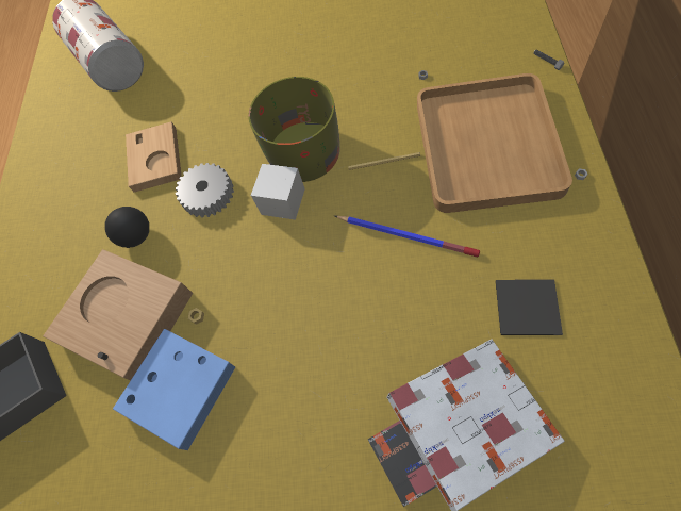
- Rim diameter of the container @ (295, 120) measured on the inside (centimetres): 8
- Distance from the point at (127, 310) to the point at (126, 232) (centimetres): 8
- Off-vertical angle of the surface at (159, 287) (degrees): 90
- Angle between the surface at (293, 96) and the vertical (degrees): 1
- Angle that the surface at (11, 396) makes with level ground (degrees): 0
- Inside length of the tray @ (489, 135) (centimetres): 14
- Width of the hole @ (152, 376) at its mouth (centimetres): 1
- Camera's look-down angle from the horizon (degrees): 63
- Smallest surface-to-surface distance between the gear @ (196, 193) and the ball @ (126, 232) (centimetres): 4
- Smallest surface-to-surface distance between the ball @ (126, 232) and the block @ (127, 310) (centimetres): 1
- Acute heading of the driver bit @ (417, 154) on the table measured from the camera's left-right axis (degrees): 8
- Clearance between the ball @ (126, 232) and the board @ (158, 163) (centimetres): 4
